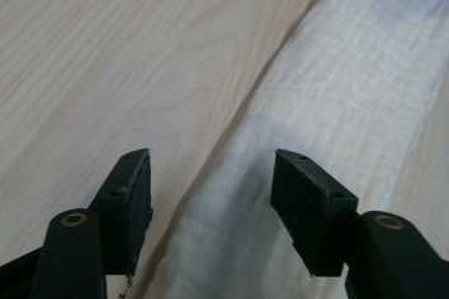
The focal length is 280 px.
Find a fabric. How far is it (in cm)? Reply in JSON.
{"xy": [339, 107], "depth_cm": 14.0}
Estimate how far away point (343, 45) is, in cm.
15.4
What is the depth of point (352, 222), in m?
0.069
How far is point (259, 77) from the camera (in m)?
0.144
